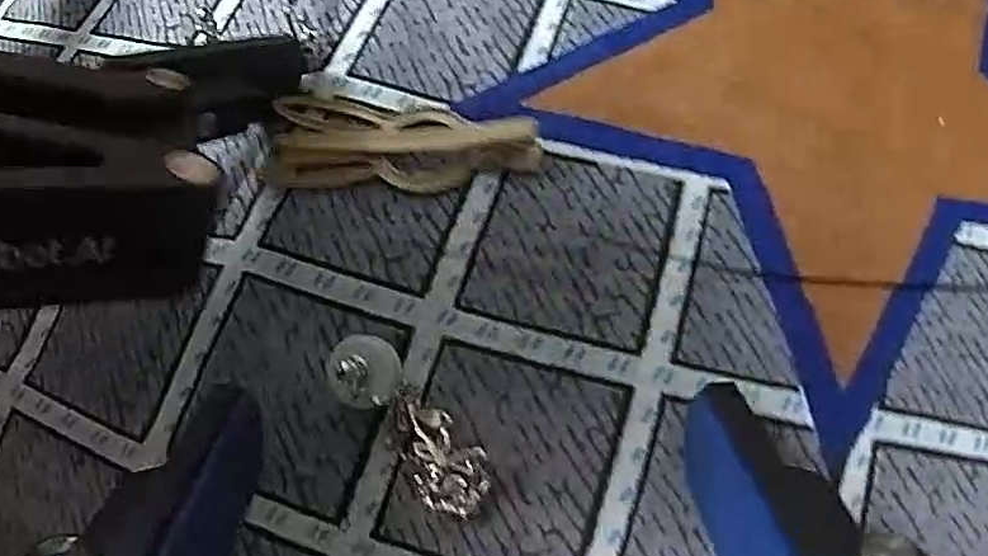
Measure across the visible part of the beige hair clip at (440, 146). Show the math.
Actual size ≈ 5.2 cm
Edge pixels: (275, 139), (540, 151)
Apparent size = √((540 − 275)² + (151 − 139)²) = 265 px
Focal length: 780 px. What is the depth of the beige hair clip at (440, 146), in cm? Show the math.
Distance from the camera = focal length × actual size ÷ apparent size = 780 × 5.2 ÷ 265 = 15.3 cm
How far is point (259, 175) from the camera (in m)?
0.154
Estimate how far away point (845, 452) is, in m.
0.116
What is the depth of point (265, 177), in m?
0.153
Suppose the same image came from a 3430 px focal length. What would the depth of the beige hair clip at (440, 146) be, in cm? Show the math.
Distance from the camera = focal length × actual size ÷ apparent size = 3430 × 5.2 ÷ 265 = 67.3 cm
